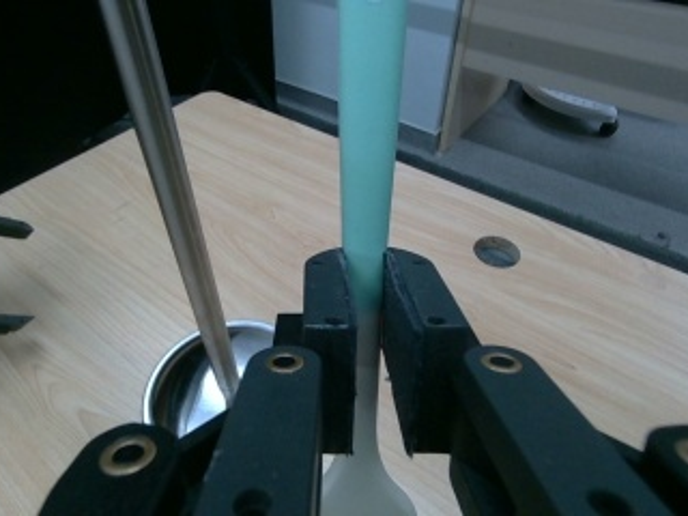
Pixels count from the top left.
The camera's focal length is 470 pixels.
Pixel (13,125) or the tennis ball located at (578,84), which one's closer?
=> No tennis ball in view.
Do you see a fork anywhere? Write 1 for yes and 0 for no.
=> 0
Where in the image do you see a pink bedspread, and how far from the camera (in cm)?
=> No pink bedspread in this image.
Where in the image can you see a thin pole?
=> (170,181)
